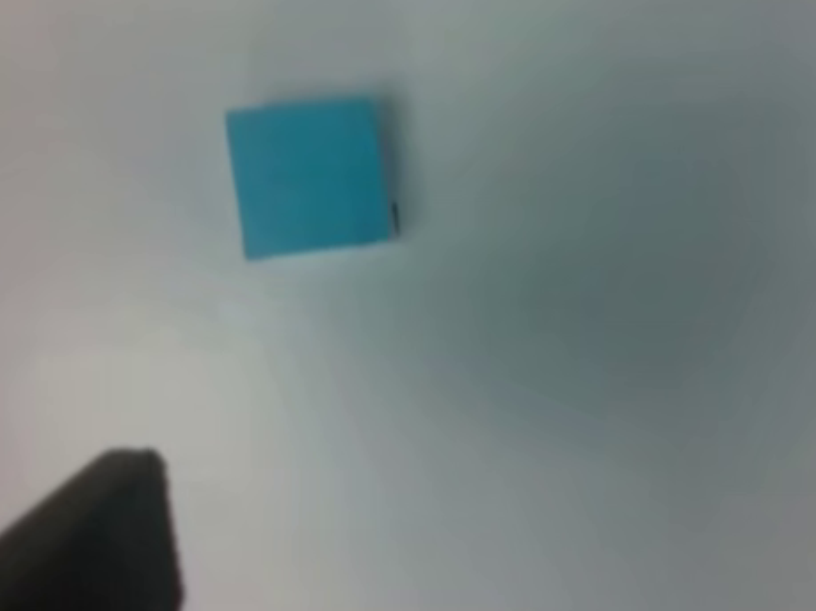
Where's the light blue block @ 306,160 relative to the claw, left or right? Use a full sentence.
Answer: Compared with the jaws, the light blue block @ 306,160 is off to the left.
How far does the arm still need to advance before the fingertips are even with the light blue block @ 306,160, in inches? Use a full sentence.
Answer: Measured along the approach axis, the fingertips are short of the light blue block @ 306,160 by 7.5 in.
